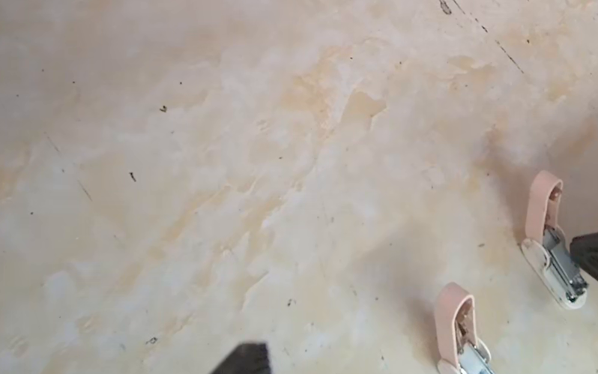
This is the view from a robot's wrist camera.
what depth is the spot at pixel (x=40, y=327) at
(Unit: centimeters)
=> It's roughly 34.7 cm from the lens.
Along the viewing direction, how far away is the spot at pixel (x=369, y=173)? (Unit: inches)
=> Close to 15.8 in.
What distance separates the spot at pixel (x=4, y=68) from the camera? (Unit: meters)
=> The camera is 0.388 m from the spot at pixel (x=4, y=68).
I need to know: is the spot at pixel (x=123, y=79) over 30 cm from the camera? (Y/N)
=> Y
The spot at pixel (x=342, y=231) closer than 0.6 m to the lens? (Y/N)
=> Y
